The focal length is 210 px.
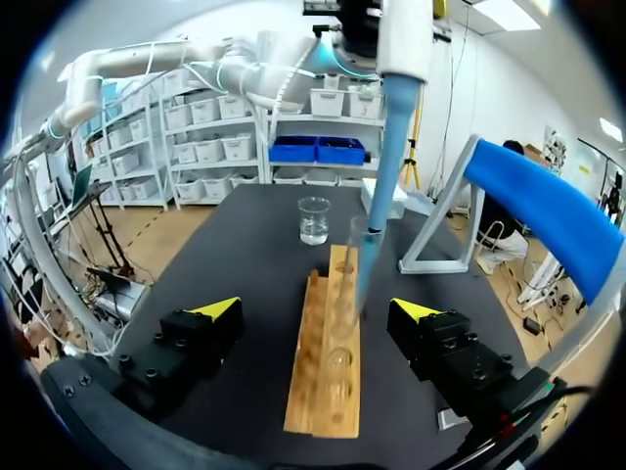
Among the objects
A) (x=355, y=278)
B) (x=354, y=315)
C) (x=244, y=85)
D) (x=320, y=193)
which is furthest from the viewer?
(x=320, y=193)

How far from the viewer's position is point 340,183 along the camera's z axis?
79.14 inches

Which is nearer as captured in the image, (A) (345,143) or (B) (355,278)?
(B) (355,278)

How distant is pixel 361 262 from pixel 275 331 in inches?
7.95

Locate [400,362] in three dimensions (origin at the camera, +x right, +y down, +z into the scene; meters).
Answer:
(0.112, 0.179, 0.216)

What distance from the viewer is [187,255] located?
15.02 inches

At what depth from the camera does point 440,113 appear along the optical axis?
182.9cm

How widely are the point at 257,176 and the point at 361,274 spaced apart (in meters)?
1.988

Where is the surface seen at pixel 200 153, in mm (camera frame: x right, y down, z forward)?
(-1184, -763, 1755)

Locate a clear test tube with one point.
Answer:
(361, 244)

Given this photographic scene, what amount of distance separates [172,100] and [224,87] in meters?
2.436

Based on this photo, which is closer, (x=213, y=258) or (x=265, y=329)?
(x=265, y=329)

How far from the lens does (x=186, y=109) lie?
1511 millimetres

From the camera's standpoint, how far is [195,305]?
28.1 centimetres

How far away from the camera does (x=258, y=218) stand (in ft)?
1.694

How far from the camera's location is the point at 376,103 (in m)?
1.452

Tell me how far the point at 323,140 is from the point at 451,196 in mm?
2040

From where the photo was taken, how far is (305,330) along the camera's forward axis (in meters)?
0.248
